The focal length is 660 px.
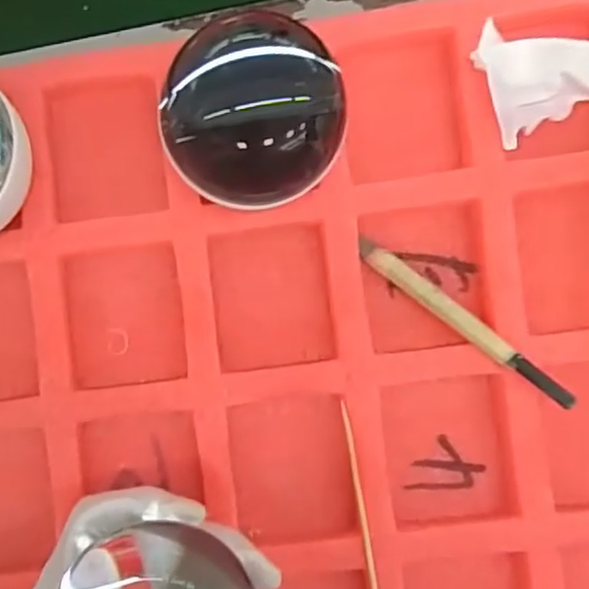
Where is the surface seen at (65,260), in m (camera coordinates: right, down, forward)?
(-0.107, -0.015, 0.295)

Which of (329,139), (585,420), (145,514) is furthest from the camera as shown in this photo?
(585,420)

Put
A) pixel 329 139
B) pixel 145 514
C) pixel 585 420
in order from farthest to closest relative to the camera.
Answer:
pixel 585 420 > pixel 329 139 > pixel 145 514

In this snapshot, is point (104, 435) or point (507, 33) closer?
point (104, 435)

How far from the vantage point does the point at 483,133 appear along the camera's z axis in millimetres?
313

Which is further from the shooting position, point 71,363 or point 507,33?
point 507,33

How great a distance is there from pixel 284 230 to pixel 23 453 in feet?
0.526

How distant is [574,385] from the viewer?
1.006 ft

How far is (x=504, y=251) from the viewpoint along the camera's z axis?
0.311 m

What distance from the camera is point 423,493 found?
0.316 meters

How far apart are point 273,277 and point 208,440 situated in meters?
0.083

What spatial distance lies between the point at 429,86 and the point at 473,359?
12.8 centimetres

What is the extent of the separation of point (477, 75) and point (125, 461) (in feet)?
0.778

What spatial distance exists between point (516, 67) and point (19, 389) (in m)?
0.272

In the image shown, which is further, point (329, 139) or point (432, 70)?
point (432, 70)

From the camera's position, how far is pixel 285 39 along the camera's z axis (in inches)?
10.69

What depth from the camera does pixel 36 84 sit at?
300 mm

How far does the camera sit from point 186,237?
0.990 feet

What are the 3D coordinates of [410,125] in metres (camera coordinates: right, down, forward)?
(0.052, -0.078, 0.321)

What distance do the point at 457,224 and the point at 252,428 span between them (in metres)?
0.135

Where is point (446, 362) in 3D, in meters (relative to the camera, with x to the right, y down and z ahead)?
(0.067, 0.032, 0.309)

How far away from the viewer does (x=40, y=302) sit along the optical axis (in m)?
0.292

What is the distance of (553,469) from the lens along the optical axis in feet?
0.998
